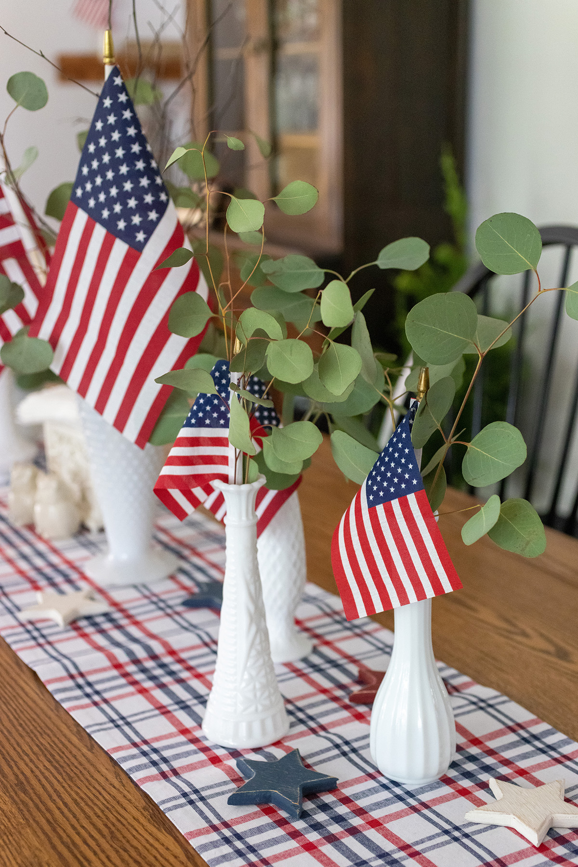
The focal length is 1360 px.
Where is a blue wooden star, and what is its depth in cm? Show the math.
Location: (280, 783)
Opposite edges: (229, 796), (336, 782)
Apparent span = √((336 - 229)² + (796 - 782)²) = 108 px
Physical span ≈ 8.8 cm
Distance = focal length × physical span / apparent span = 1360 × 8.8 / 108 = 110.8 cm
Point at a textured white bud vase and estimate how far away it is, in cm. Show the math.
Location: (242, 640)
Opposite edges: (239, 486), (247, 746)
Apparent span = √((247 - 239)² + (746 - 486)²) = 260 px
Physical span ≈ 22.4 cm
Distance = focal length × physical span / apparent span = 1360 × 22.4 / 260 = 117.2 cm
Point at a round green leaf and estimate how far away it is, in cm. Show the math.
Location: (442, 327)
Opposite edges: (417, 352), (470, 298)
Apparent span = √((470 - 417)² + (352 - 298)²) = 76 px
Physical span ≈ 5.8 cm
Distance = focal length × physical span / apparent span = 1360 × 5.8 / 76 = 103.8 cm
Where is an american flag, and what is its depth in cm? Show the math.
Location: (118, 275)
Opposite edges: (115, 67), (125, 436)
Apparent span = √((125 - 115)² + (436 - 67)²) = 369 px
Physical span ≈ 37.0 cm
Distance = focal length × physical span / apparent span = 1360 × 37.0 / 369 = 136.4 cm
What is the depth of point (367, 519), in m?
1.099
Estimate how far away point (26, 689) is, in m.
1.269
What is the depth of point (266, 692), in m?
1.178
